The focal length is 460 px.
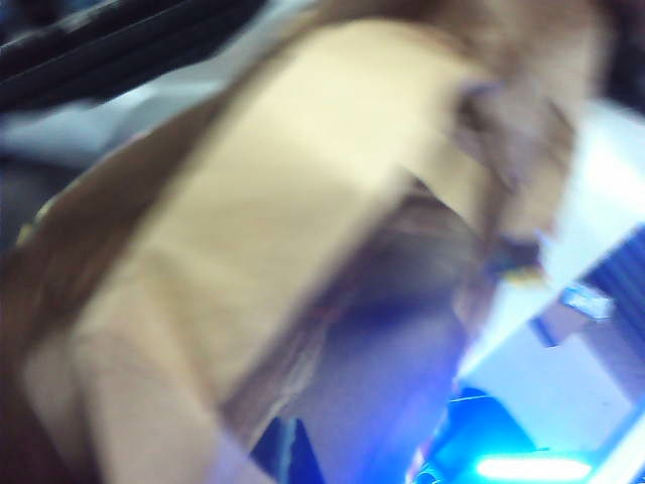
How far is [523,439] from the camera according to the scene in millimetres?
1010

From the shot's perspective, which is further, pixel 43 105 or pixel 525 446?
pixel 525 446

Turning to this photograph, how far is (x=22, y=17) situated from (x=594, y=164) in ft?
1.887

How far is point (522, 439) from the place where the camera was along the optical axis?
1009mm

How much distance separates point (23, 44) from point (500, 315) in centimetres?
48.4

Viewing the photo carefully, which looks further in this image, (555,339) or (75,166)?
(555,339)

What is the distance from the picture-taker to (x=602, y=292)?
1.287 meters

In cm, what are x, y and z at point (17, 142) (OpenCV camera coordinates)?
(-25.1, -8.1, 36.8)

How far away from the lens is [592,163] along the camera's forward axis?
50.1 cm

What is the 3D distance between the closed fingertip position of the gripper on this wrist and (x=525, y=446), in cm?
108.5

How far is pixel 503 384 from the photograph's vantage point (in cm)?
118.8

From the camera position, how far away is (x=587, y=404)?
3.986 ft

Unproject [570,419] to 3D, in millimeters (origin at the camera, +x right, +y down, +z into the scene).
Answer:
(622, 459, 1193)

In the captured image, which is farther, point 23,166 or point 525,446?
point 525,446

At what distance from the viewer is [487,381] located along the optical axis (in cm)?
118.4

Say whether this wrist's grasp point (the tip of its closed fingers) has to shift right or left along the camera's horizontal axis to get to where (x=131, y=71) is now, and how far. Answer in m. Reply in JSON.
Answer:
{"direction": "left", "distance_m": 0.166}

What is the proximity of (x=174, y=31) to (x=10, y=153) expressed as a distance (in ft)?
0.578

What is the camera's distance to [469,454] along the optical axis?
97.5 cm

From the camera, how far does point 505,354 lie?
1.215 m

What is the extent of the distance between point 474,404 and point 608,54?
769mm

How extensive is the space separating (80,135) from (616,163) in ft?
1.751

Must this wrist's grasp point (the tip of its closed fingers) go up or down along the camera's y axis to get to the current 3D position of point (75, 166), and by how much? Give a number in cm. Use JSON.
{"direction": "up", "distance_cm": 9.9}

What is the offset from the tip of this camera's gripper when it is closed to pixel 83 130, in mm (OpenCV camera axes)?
(-191, -129, 277)

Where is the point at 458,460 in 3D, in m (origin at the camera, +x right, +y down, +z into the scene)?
(0.266, 0.456, 0.966)

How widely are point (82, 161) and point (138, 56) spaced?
11.3 cm
